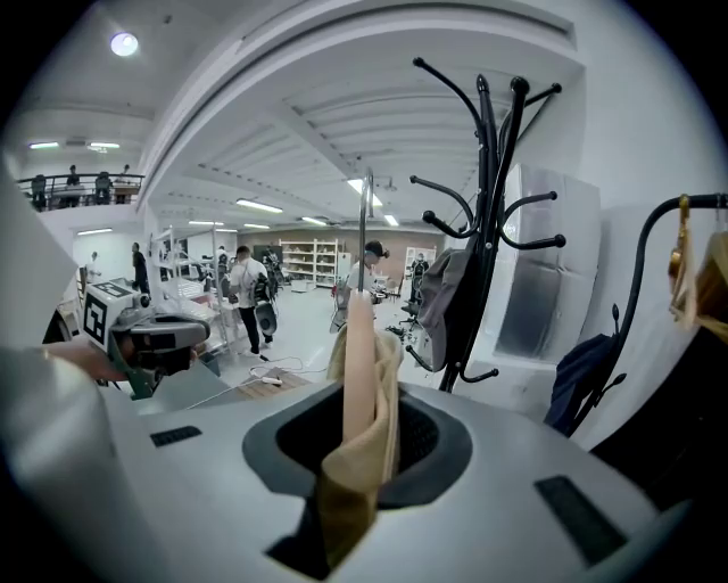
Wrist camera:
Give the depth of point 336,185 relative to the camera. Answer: Approximately 297 cm
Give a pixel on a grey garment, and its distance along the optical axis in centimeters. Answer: 443,298, 32 cm
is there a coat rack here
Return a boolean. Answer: True
